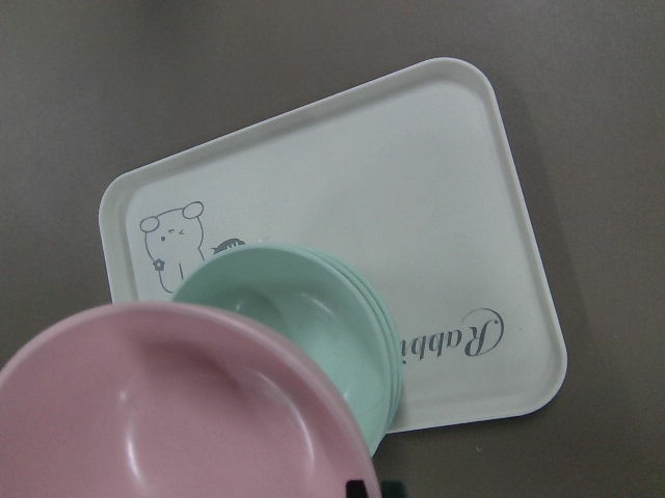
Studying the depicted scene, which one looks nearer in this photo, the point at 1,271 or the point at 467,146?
the point at 467,146

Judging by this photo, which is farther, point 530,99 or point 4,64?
point 4,64

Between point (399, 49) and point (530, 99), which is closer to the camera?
point (530, 99)

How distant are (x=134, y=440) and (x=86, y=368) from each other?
38 millimetres

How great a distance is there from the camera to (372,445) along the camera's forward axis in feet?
0.879

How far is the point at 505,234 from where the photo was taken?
0.290 metres

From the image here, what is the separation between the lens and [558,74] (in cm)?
28.6

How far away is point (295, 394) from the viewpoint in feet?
0.680

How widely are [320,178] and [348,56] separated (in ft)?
0.282

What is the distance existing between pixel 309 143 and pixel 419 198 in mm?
87

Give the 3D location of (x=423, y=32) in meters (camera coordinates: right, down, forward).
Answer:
(0.058, -0.140, 0.313)

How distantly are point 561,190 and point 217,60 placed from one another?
259mm

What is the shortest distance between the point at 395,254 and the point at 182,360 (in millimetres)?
153

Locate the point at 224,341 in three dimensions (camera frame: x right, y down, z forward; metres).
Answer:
(-0.047, 0.041, 0.208)

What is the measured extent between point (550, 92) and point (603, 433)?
0.200 metres

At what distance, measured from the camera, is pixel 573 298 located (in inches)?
10.98

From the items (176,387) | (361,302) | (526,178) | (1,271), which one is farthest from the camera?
(1,271)

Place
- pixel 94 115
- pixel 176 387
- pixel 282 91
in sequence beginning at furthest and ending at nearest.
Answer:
pixel 94 115, pixel 282 91, pixel 176 387

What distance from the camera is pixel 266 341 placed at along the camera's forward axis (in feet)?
0.685

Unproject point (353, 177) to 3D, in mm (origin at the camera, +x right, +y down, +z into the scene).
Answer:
(13, -47, 323)

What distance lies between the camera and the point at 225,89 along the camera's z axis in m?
0.360

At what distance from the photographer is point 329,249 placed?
0.327 metres

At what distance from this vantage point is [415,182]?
1.016 ft
